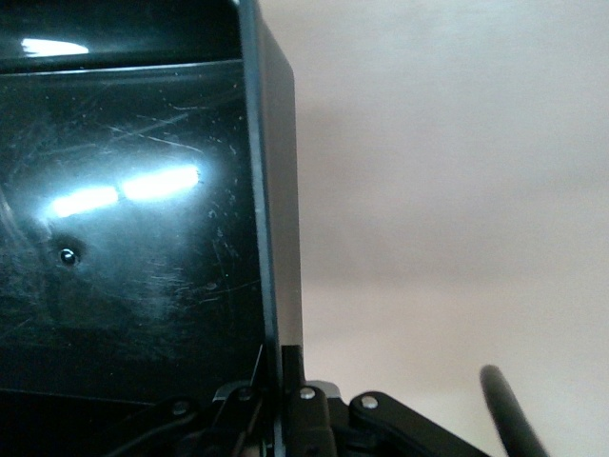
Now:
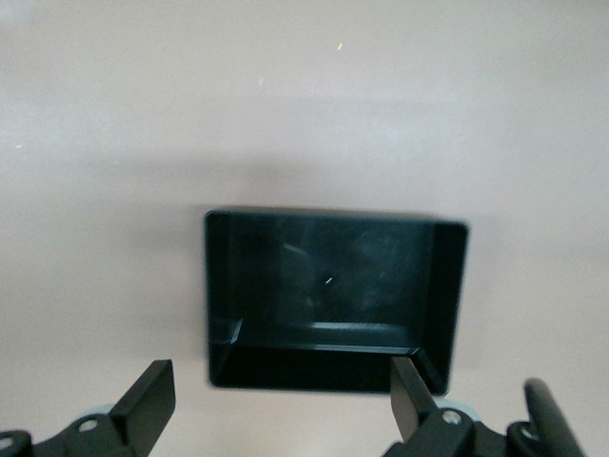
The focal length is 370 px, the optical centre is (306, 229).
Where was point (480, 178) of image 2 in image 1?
out of view
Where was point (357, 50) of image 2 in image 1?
out of view
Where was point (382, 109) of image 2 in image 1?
out of view
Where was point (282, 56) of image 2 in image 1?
out of view
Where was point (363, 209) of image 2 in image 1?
out of view
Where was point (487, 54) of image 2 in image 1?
out of view
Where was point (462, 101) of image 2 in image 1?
out of view
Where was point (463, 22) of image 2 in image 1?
out of view
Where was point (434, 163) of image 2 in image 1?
out of view
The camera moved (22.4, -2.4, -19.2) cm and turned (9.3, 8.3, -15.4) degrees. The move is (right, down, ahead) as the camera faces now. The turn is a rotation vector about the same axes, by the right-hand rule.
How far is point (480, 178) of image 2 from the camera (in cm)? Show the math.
In image 1: out of view, so can't triangulate
Estimated depth ≈ 52.0 cm
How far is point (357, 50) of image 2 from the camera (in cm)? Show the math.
In image 1: out of view, so can't triangulate
Estimated depth ≈ 48.8 cm
